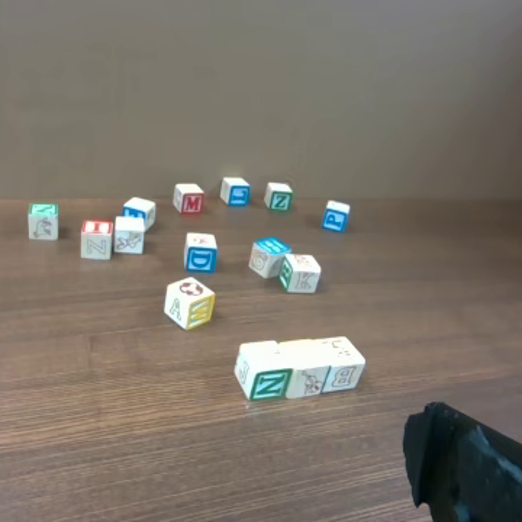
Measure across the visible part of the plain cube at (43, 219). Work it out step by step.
Actual size: about 3.9 cm
Endpoints: (43, 203), (43, 239)
Size in the image = 239 - 203 = 36 px
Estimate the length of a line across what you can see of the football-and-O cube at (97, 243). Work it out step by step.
Actual size: about 3.9 cm
Endpoints: (97, 221), (97, 258)
Size in the image = 258 - 221 = 37 px
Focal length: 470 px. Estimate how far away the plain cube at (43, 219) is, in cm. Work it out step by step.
Depth = focal length * actual size / size in the image = 470 * 3.9 / 36 = 50.9 cm
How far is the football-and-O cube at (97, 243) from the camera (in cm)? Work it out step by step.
Depth = focal length * actual size / size in the image = 470 * 3.9 / 37 = 49.5 cm
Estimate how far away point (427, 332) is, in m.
0.446
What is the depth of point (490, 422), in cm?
35.3
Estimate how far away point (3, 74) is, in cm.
52.1
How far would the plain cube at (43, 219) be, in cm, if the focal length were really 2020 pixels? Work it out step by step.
Depth = focal length * actual size / size in the image = 2020 * 3.9 / 36 = 218.8 cm
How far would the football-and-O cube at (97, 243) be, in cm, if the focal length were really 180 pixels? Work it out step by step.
Depth = focal length * actual size / size in the image = 180 * 3.9 / 37 = 19.0 cm
